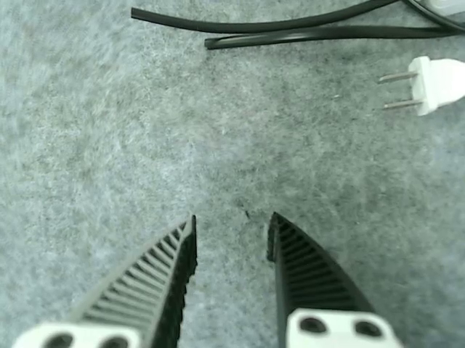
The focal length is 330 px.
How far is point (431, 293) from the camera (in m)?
0.138
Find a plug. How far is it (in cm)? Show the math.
Pixel: (436, 83)
Endpoints: (422, 56), (422, 115)
Apparent size = 115 − 56 = 59 px
Physical size ≈ 2.5 cm
Depth = focal length × physical size ÷ apparent size = 330 × 2.5 ÷ 59 = 14.0 cm
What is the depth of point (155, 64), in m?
0.172
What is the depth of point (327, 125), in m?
0.155
